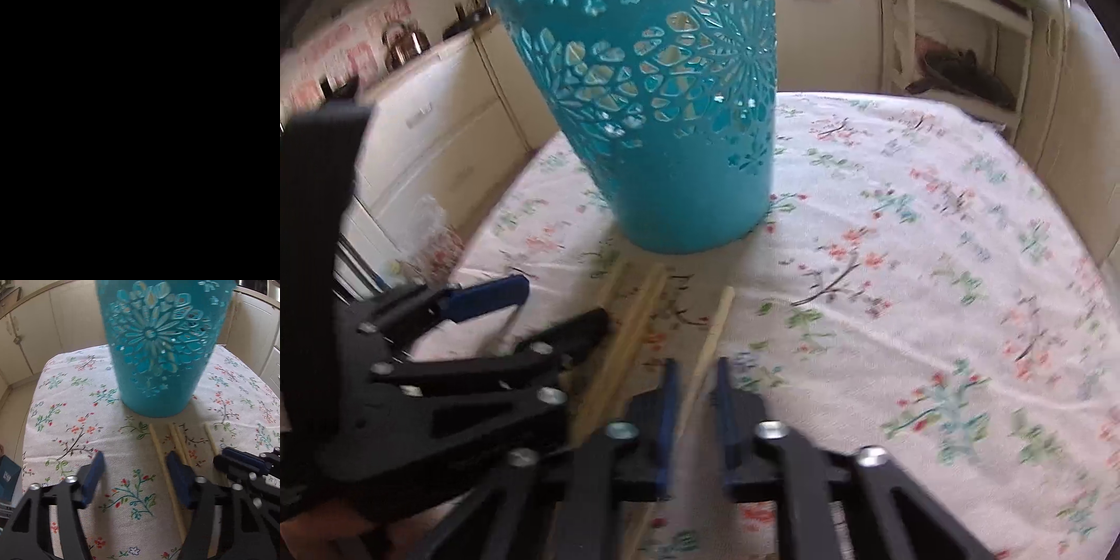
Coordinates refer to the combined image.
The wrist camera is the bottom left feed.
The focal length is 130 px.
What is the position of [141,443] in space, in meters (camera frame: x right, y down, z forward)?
(0.002, 0.024, 0.135)

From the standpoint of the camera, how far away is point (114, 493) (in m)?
0.103

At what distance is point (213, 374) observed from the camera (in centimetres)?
21.7

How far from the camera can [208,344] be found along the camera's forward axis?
0.081 m

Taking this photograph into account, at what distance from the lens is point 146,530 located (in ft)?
0.272

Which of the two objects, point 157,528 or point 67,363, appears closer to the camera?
point 157,528

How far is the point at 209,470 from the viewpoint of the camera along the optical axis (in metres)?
0.116

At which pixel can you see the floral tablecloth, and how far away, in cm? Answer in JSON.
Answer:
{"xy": [71, 418], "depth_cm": 15.0}

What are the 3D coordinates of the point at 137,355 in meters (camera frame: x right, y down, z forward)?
(-0.002, -0.049, 0.092)

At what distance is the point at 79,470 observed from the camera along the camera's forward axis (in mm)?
86

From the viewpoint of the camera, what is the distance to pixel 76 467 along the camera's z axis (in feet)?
0.377

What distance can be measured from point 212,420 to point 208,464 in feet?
0.199

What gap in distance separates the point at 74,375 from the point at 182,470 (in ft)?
0.710

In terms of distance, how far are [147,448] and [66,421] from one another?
103mm

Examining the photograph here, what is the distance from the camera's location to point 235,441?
13.4cm

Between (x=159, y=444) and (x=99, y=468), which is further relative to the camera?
(x=159, y=444)

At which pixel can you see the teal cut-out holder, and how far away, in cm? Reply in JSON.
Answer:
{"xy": [157, 351], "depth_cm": 8.3}

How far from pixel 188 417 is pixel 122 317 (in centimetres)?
13.0
